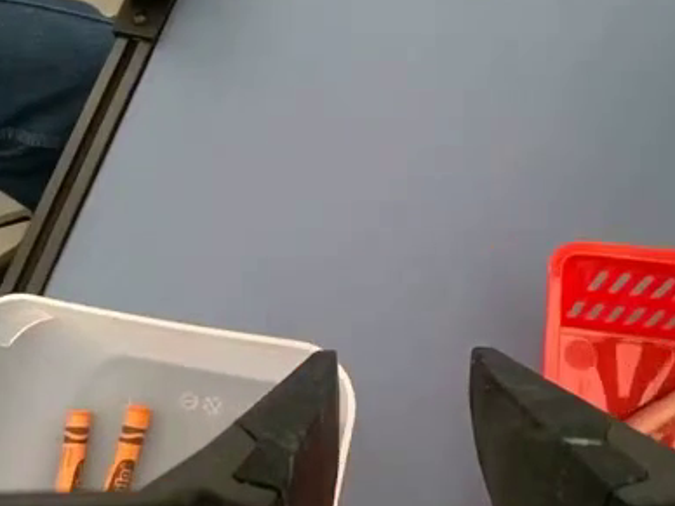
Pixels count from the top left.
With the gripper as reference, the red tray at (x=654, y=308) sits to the right.
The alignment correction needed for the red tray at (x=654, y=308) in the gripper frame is 9.6 cm right and 2.1 cm down.
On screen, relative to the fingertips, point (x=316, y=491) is lower.
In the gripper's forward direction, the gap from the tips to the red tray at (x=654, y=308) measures 8.6 cm.
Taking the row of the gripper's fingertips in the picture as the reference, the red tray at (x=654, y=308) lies above it.
